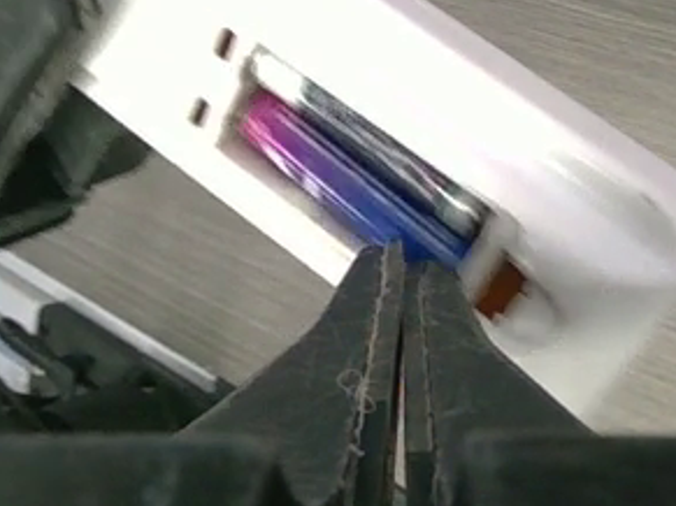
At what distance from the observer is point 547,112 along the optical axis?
0.137 metres

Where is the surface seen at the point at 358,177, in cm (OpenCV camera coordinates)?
(0.3, -1.2, 15.1)

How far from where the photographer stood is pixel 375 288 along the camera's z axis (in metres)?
0.126

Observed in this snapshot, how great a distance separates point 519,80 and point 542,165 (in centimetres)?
1.4

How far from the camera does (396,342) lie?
10.9 cm

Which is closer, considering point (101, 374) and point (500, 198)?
point (500, 198)

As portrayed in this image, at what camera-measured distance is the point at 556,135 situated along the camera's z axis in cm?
13.6

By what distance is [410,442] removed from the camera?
0.274 ft

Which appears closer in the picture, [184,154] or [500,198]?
[500,198]

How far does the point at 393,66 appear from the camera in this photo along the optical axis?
0.471 feet

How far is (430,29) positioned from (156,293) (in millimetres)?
418

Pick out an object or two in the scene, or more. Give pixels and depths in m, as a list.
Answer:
- purple battery (328, 172): 0.153 m
- dark battery (396, 156): 0.148 m

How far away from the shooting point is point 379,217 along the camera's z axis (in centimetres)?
15.0

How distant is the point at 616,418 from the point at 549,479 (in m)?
0.375

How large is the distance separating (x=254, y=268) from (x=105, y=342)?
0.367ft

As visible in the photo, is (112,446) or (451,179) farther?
(451,179)

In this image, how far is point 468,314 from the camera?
4.55 inches

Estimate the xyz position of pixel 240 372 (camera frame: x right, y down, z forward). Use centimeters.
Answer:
(-4.7, 5.8, 51.4)
